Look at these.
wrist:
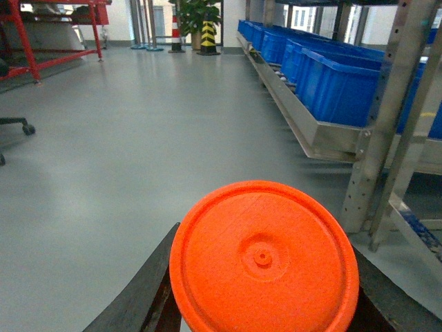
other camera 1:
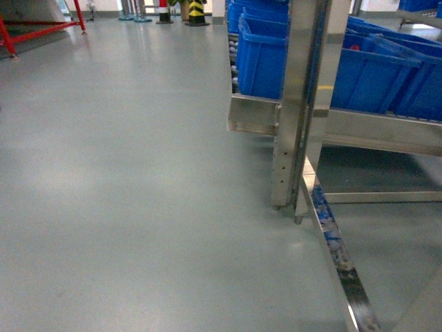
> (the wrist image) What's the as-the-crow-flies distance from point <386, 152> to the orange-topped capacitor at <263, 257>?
~80.2 centimetres.
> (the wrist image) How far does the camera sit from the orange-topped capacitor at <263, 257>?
~6.6 centimetres.
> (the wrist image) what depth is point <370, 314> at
~6.3 centimetres.
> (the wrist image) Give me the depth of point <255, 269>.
~6.6 centimetres.
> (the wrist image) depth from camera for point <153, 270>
~6.9 centimetres.
